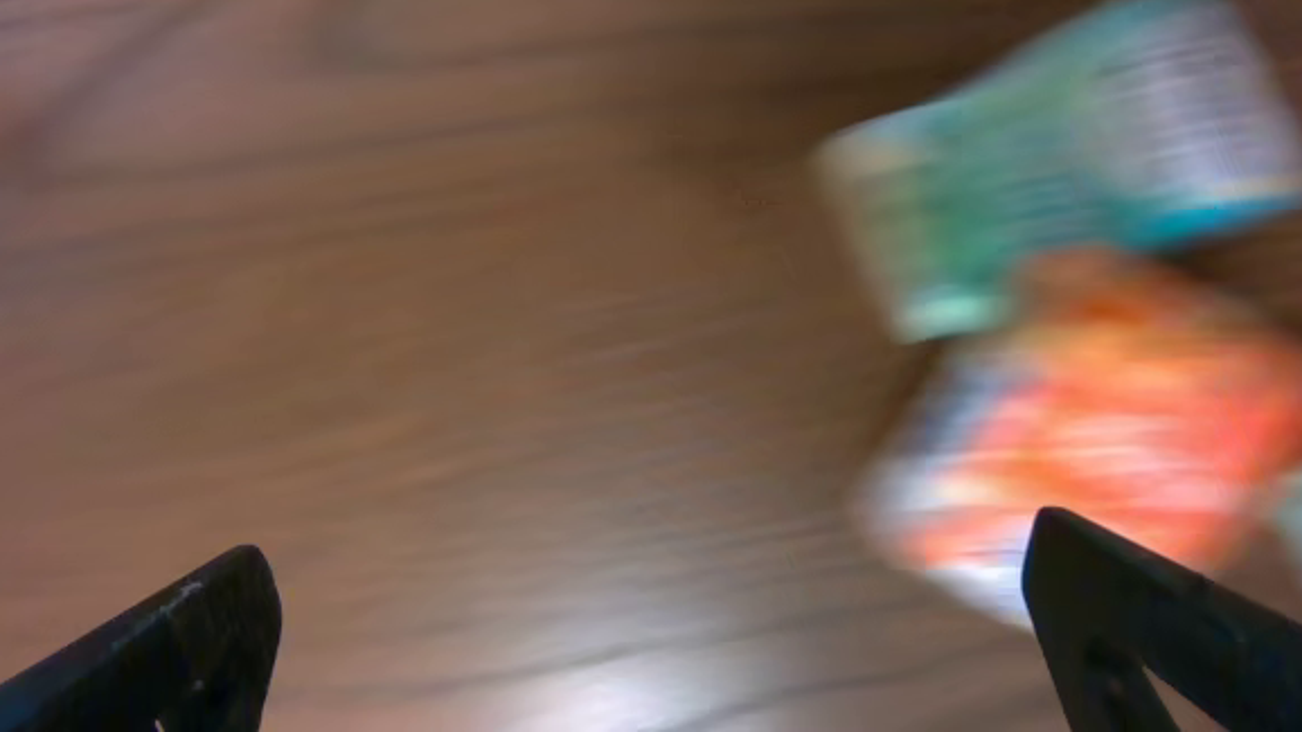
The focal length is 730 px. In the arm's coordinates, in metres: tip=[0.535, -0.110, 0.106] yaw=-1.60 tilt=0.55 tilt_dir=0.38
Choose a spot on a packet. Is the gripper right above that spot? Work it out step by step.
Packet: pixel (1120, 143)
Going straight down, the gripper lands at: (725, 477)
Error right in the picture ~ 0.088 m
Error up in the picture ~ 0.079 m
Picture right, in the arm's axes = (cos(yaw), sin(yaw)) = (cos(-1.60), sin(-1.60)) = (-0.029, -1.000)
Picture up, in the arm's axes = (-sin(yaw), cos(yaw)) = (1.000, -0.029)
Move = error right * picture right + error up * picture up = 0.088 * (-0.029, -1.000) + 0.079 * (1.000, -0.029) = (0.076, -0.090) m
Target = tip + move = (0.535, -0.110) + (0.076, -0.090) = (0.611, -0.200) m
Distance to move = sqrt(0.076**2 + (-0.090)**2) = 0.118 m
Lined up (within 0.02 m)? 0.118 >= 0.02, so no
